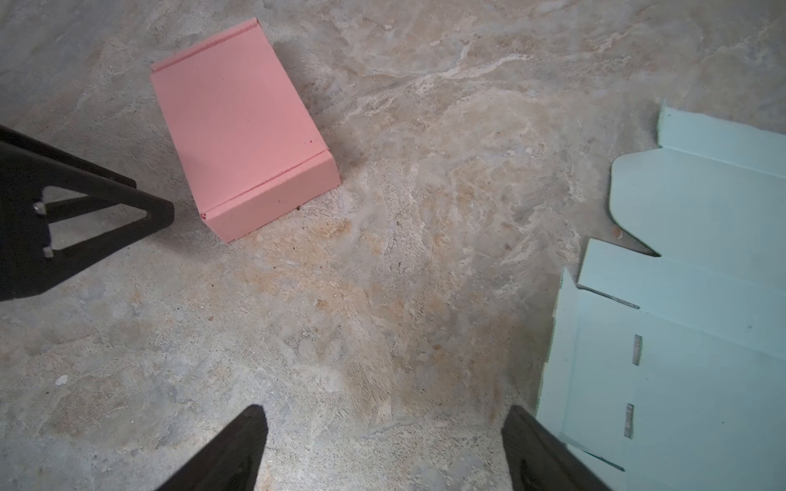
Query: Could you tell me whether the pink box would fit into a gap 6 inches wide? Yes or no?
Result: Yes
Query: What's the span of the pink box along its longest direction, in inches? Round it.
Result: ~6 inches
